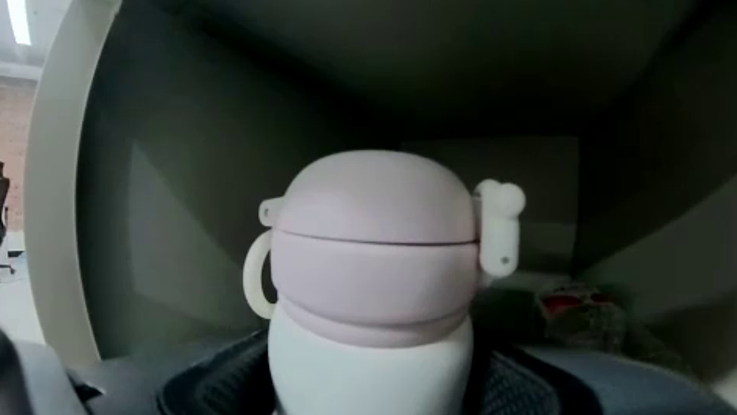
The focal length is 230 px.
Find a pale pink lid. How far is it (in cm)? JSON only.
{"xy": [352, 195], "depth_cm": 5.7}
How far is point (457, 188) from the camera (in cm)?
6.3
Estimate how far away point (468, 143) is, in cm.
33.6
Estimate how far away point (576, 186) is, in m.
0.264
